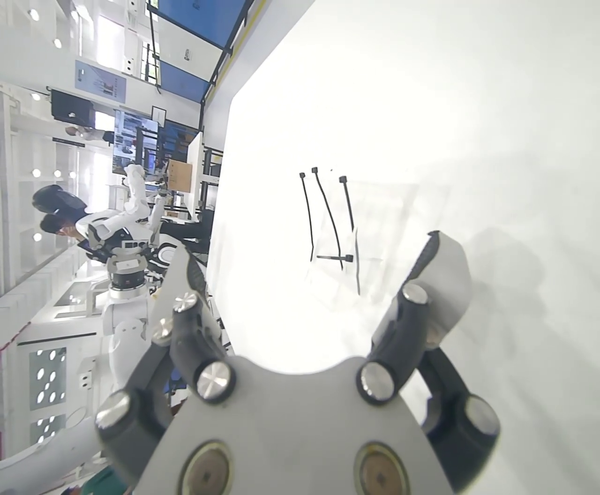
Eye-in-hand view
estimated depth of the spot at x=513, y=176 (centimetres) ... 10.6
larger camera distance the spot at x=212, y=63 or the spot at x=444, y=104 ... spot at x=212, y=63
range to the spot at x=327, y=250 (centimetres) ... 21.7
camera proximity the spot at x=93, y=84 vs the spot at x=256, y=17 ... spot at x=256, y=17
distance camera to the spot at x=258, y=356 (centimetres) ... 32.9
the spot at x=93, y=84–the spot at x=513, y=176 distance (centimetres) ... 646.1
